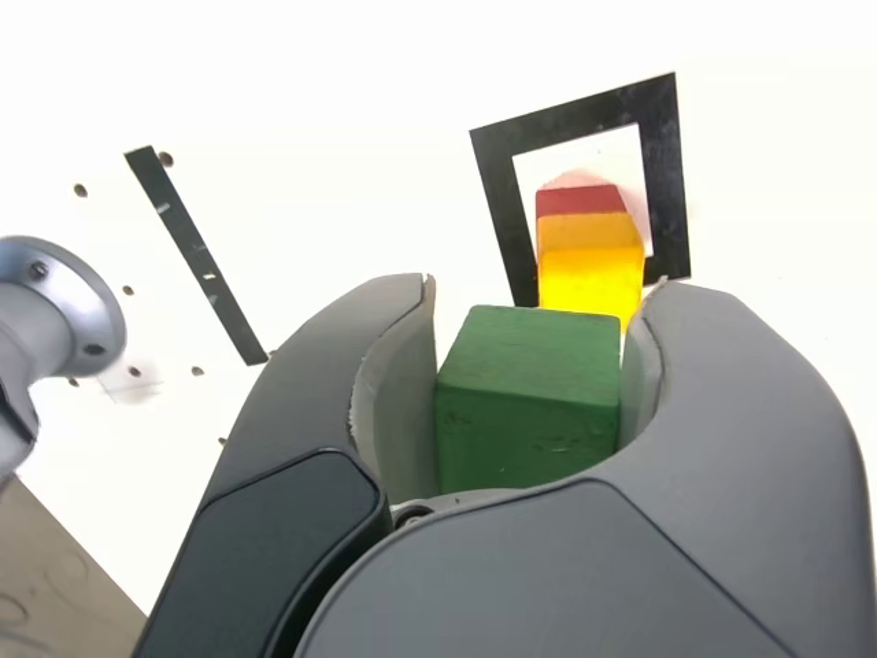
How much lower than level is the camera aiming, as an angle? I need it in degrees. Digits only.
58
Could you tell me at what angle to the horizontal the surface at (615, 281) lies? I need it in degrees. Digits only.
4
